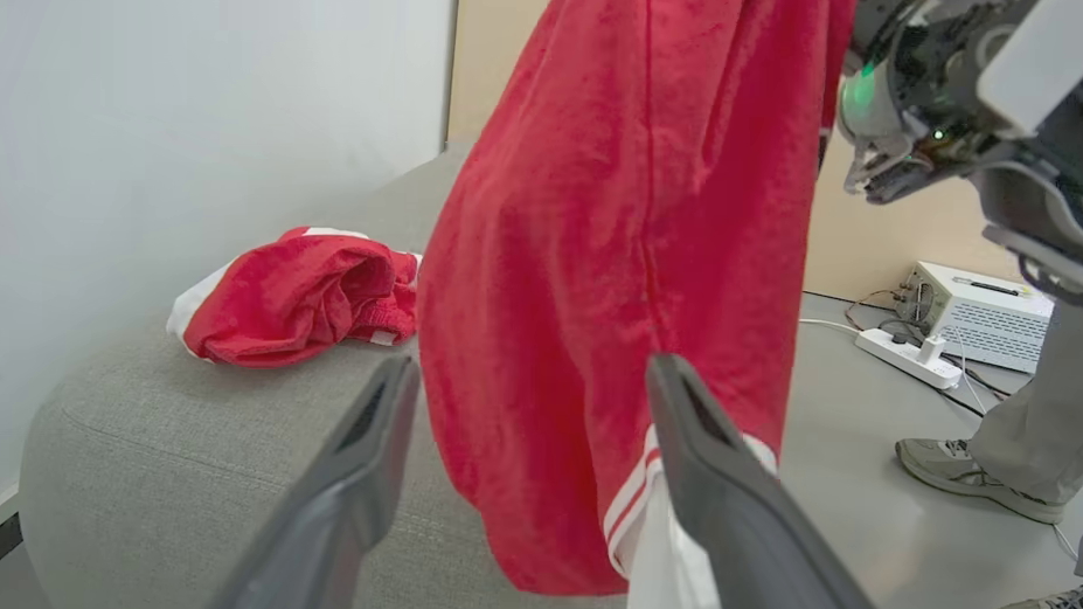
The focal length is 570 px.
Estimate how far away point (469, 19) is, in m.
1.396
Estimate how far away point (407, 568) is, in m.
0.354
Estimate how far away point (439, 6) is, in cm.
136.6
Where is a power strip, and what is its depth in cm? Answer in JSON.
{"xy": [909, 353], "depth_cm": 133.2}
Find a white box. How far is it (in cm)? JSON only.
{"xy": [976, 312], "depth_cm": 132.2}
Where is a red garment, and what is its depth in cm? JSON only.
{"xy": [624, 174], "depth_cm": 17.9}
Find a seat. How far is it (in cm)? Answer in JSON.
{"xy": [157, 441], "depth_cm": 38.1}
